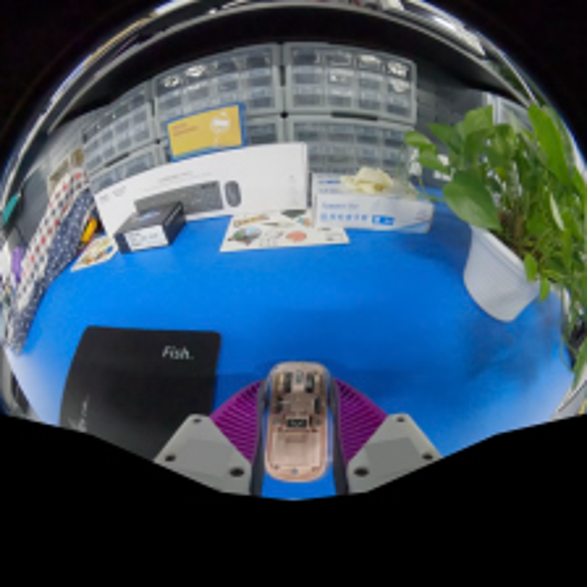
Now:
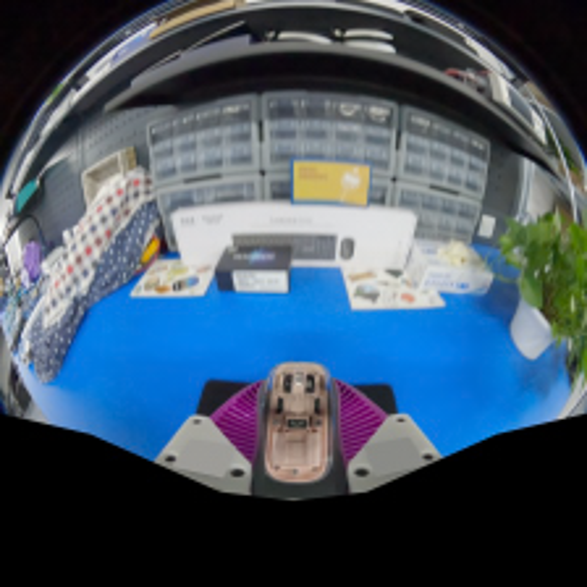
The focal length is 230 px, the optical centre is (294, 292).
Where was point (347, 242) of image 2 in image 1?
[231, 187]
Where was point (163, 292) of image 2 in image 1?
[89, 262]
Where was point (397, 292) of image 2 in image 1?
[284, 231]
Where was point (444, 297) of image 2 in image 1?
[351, 233]
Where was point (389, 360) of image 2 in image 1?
[234, 304]
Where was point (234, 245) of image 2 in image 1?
[137, 210]
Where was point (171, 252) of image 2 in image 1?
[103, 229]
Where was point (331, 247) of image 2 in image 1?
[216, 195]
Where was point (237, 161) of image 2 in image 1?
[139, 138]
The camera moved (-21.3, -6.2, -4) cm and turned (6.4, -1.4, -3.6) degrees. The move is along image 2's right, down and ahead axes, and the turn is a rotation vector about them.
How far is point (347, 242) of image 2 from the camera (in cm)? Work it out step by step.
Match in image 1: (231, 187)
Lens distortion: too large to triangulate
Depth ≈ 46.8 cm
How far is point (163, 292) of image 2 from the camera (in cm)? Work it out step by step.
Match in image 1: (89, 262)
Lens distortion: too large to triangulate
Depth ≈ 45.4 cm
